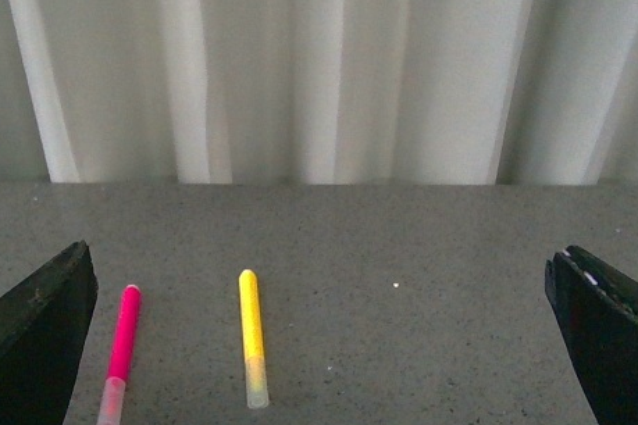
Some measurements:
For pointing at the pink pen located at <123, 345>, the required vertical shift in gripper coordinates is down.
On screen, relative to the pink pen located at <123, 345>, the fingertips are higher.
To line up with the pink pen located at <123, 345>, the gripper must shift left.
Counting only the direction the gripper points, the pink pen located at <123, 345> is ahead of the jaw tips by 218 millimeters.
